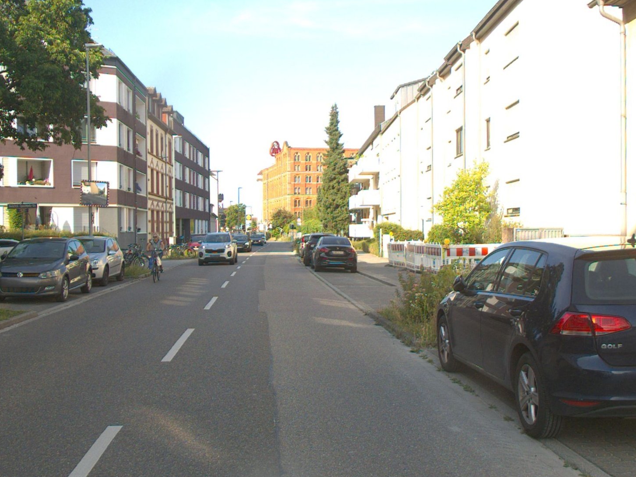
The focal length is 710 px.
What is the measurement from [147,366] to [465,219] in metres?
21.2

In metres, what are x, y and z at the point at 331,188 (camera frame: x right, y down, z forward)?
(1.43, -5.27, 78.00)

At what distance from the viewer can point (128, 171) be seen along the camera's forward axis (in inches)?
2044

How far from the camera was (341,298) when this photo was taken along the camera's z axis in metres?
17.3

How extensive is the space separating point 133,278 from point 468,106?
53.6ft

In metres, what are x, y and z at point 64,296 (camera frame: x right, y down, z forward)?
(-5.92, 1.30, 16.33)

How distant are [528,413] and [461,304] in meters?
1.95

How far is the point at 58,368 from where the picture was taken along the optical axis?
8.20 metres

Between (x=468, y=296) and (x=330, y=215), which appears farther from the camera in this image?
(x=330, y=215)

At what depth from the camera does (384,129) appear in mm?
56600

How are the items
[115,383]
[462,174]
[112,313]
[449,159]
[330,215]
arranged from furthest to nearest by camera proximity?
1. [330,215]
2. [449,159]
3. [462,174]
4. [112,313]
5. [115,383]

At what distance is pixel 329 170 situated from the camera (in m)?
78.1

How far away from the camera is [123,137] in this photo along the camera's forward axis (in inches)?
2001

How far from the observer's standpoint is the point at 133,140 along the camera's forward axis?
2142 inches

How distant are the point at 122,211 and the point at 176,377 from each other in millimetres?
45152

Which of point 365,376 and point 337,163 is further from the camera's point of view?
point 337,163

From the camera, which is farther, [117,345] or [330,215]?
[330,215]

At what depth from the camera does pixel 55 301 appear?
54.1 ft

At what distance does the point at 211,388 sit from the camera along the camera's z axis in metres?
7.00

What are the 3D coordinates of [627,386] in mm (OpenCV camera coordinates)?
(2067, 943, 4793)

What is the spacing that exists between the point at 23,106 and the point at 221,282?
11.9 metres

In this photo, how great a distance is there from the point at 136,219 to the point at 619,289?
5669cm

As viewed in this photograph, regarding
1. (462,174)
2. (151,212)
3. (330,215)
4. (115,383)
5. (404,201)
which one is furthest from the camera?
(330,215)
